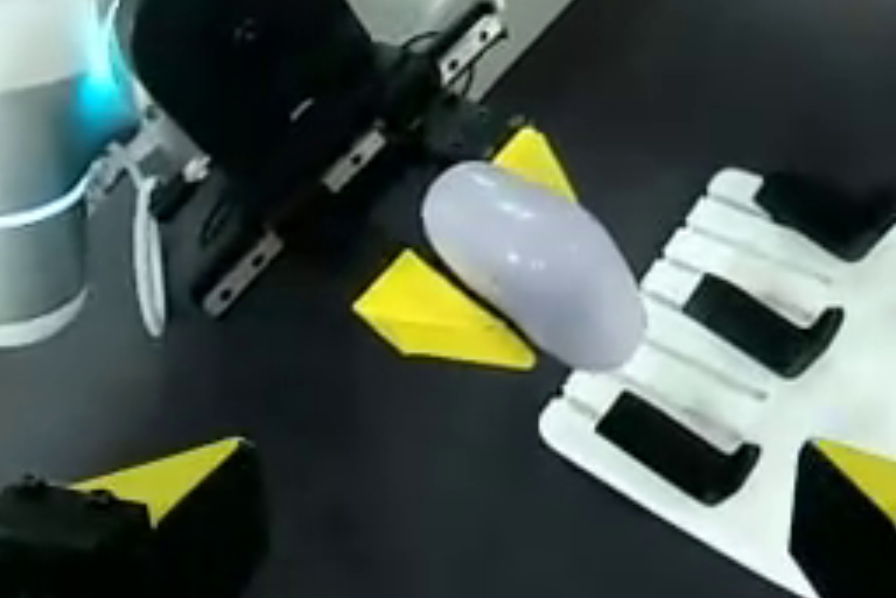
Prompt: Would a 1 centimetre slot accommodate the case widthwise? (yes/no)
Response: no

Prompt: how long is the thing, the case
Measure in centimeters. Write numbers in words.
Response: six centimetres

